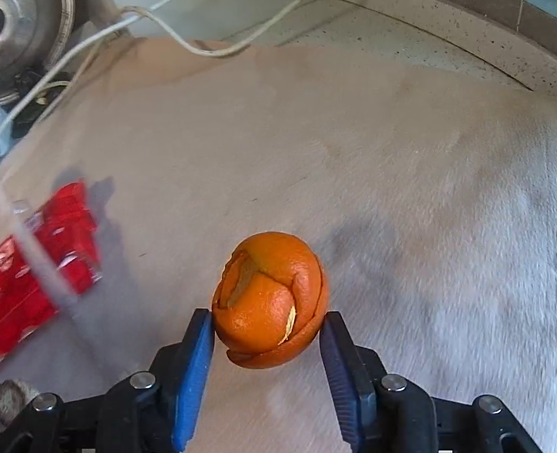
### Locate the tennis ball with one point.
not in this picture

### For this image, determine the depth of the spot at <371, 289>. Measure in inches.
6.4 inches

